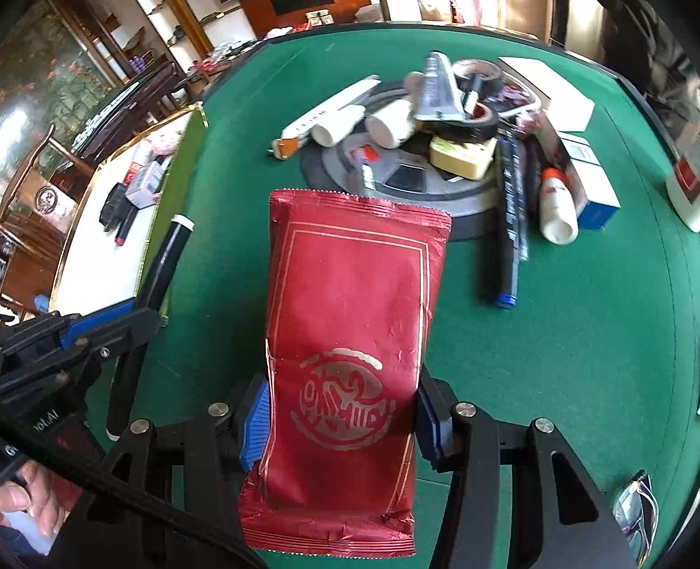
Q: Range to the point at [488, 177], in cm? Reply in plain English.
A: It's 18.7 centimeters away.
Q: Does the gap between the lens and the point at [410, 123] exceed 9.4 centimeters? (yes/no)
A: Yes
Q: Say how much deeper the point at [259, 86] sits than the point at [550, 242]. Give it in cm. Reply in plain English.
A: The point at [259, 86] sits 18.8 centimeters further back.
